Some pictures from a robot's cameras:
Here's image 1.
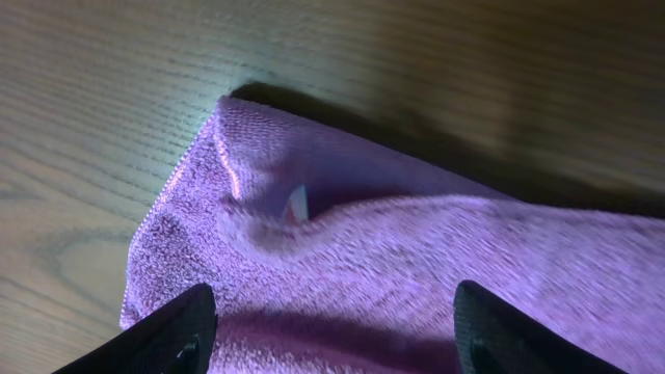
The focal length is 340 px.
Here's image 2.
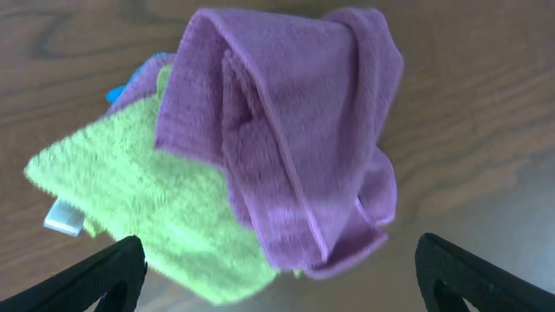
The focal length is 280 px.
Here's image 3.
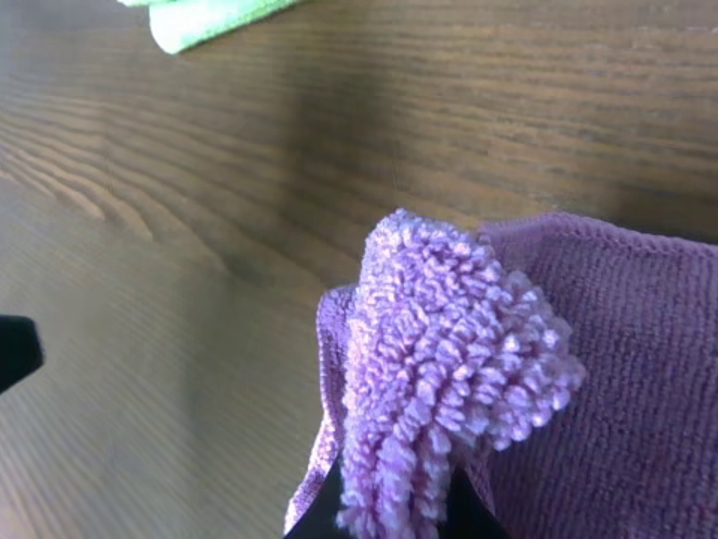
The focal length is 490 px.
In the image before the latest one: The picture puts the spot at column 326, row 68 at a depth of 0.17 meters.
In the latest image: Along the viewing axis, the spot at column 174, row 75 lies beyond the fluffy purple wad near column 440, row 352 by 0.24 meters.
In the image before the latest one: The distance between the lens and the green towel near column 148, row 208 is 0.17 meters.
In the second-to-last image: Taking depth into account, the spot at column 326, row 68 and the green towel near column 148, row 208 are 0.14 meters apart.
